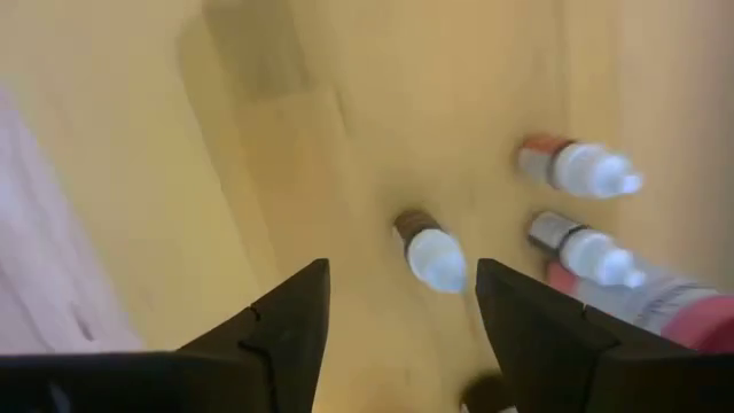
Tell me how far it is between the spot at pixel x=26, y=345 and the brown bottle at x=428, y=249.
16.1 centimetres.
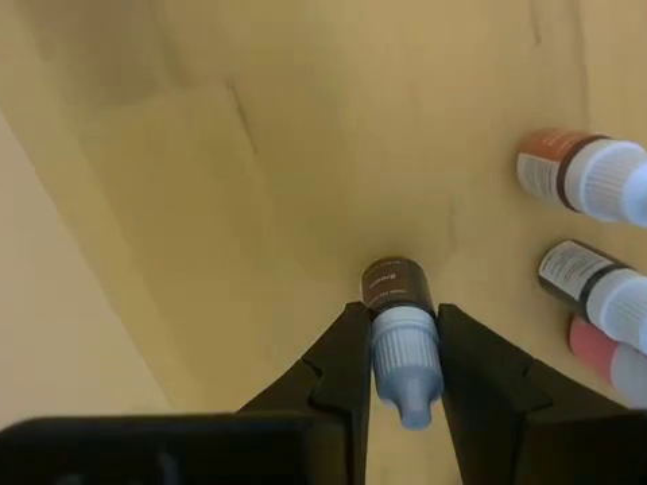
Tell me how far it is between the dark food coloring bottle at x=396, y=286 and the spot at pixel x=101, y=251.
7.8 centimetres.
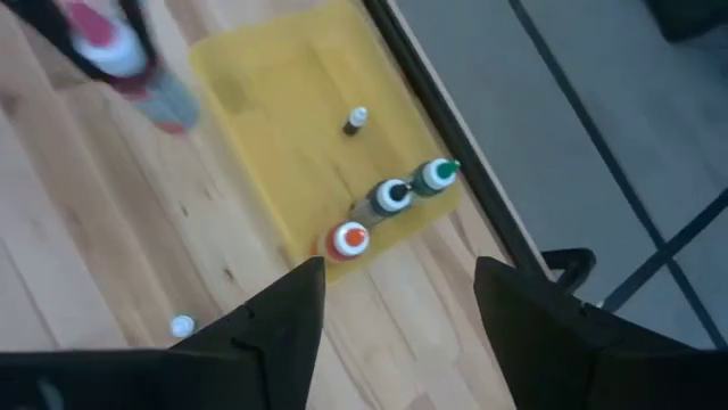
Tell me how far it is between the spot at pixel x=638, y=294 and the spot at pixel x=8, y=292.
210.5 centimetres.
